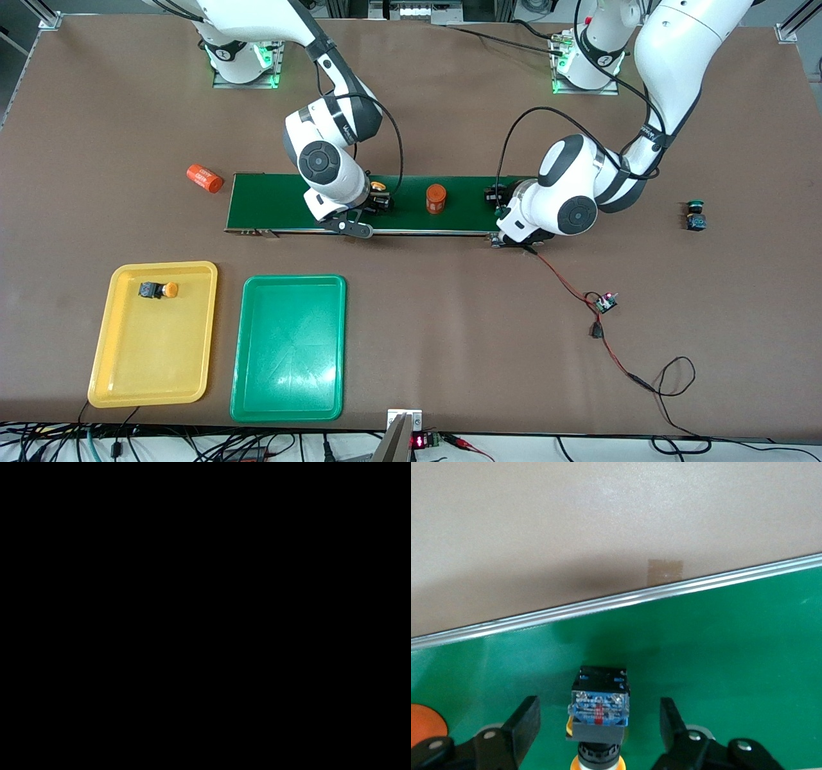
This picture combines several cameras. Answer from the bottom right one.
Q: Between the spot at pixel <519, 703> and the orange-capped button at <599, 700>, how far is it?
A: That's roughly 7.1 cm.
Q: So which is further, the orange-capped button at <599, 700> or the spot at pixel <521, 732>?
A: The orange-capped button at <599, 700>, it's more distant.
Q: Tell me the distance from the viewpoint to the spot at pixel <693, 714>.
A: I'd estimate 17.5 cm.
Q: Calculate the distance from the spot at pixel <724, 520> to the spot at pixel <667, 632>.
A: Straight line: 10.8 cm.
Q: I wonder if the spot at pixel <667, 632> is further away from the camera than the spot at pixel <724, 520>.
A: No.
Q: What distance separates the spot at pixel <519, 703> from the camera?
A: The spot at pixel <519, 703> sits about 18.4 cm away.
